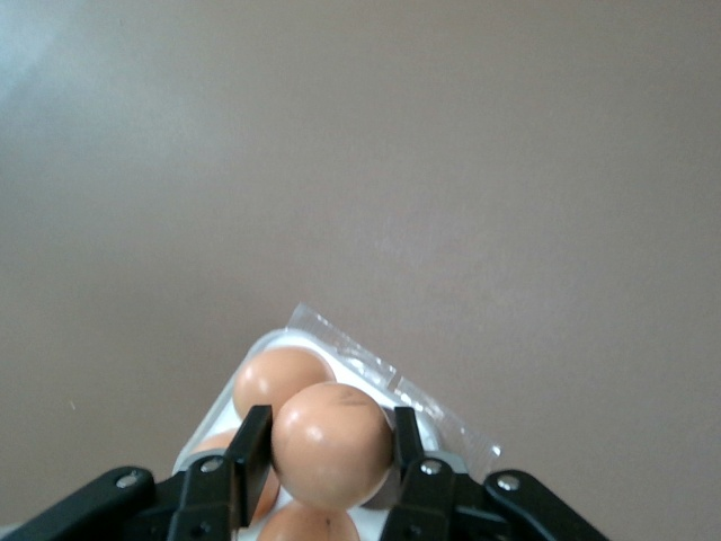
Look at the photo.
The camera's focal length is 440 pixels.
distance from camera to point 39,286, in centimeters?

31.0 centimeters.

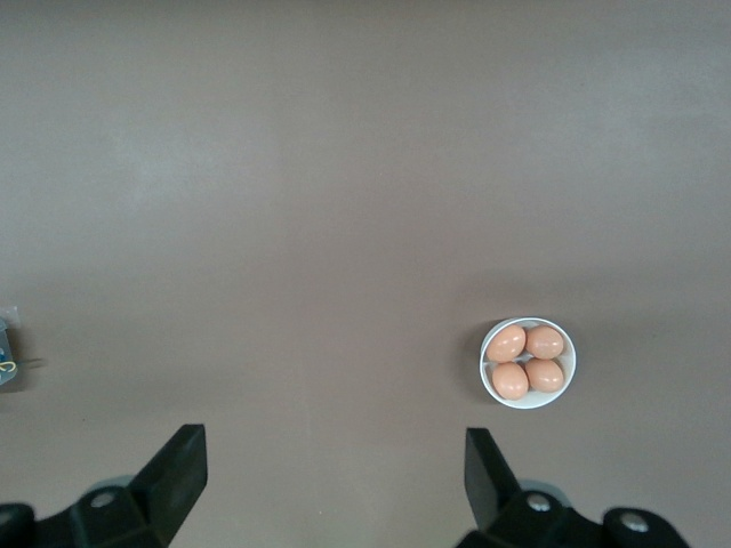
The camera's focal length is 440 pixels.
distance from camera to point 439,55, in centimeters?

52.6 centimeters.

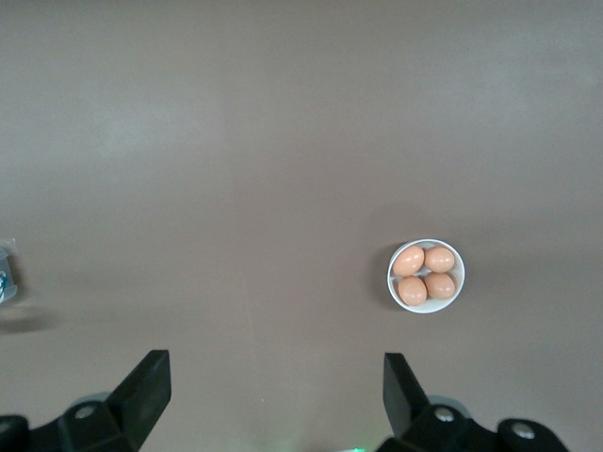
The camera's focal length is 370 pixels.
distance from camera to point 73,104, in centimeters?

56.1 centimeters.

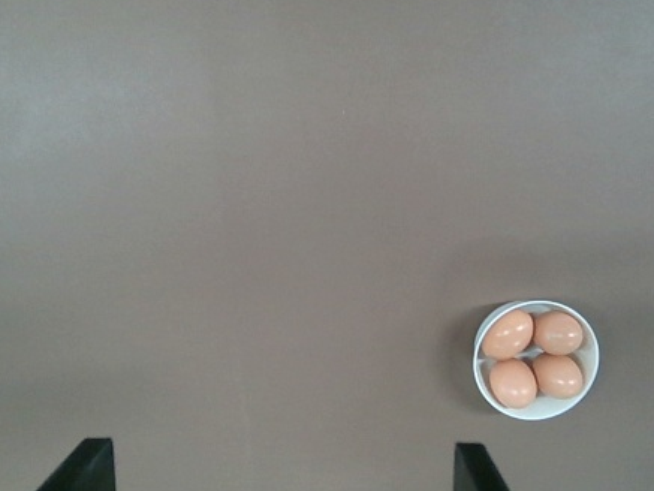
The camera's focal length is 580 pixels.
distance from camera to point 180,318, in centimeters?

59.0 centimeters.

